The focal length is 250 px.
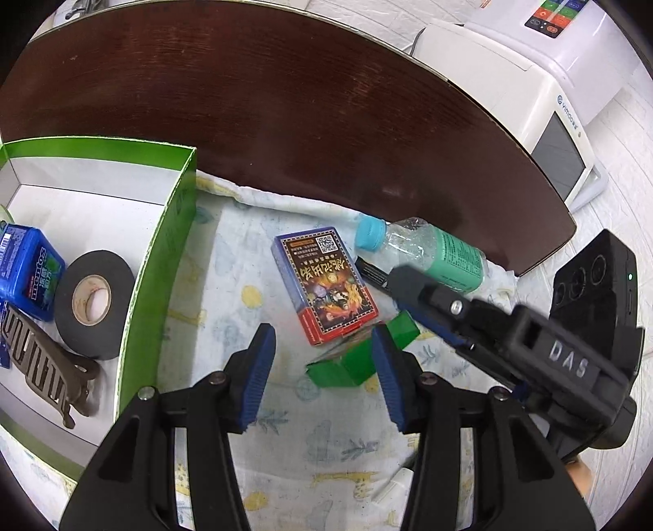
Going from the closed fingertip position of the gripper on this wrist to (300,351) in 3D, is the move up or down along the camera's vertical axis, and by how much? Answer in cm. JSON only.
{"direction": "down", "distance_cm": 2.6}

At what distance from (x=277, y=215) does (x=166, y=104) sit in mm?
138

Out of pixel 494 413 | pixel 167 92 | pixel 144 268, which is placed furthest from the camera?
pixel 167 92

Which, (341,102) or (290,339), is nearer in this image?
(341,102)

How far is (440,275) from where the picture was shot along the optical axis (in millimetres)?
216

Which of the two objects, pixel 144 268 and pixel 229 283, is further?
pixel 229 283

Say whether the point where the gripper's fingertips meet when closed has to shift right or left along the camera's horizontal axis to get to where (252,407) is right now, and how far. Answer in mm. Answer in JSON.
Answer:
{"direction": "left", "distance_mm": 26}

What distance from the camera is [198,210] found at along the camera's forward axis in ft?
0.617

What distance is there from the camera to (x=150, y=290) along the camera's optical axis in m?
0.105

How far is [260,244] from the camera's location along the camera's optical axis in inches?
7.87

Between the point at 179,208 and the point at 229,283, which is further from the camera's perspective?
the point at 229,283

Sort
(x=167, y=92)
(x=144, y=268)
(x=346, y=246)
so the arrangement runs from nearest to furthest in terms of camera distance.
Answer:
(x=144, y=268) → (x=167, y=92) → (x=346, y=246)

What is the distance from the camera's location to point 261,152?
17.3cm

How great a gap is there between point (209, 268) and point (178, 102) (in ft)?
0.420

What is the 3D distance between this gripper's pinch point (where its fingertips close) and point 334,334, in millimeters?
45

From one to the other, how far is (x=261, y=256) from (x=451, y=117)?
182 mm

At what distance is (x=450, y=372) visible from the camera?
0.221m

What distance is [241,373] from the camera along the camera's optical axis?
0.081 meters

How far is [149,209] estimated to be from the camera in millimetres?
169

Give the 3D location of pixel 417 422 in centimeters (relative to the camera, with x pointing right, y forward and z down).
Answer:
(2.8, 6.3, 4.8)

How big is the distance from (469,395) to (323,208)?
180 millimetres

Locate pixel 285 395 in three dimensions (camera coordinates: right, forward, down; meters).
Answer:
(-0.029, 0.155, 0.088)

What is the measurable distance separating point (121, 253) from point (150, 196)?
53 millimetres

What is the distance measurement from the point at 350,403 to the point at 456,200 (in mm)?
204

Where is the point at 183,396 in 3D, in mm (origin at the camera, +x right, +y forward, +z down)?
(-51, 69, 45)

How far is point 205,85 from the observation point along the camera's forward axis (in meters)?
0.119

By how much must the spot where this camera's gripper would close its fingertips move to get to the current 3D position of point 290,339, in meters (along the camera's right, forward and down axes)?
(-0.027, 0.045, 0.017)
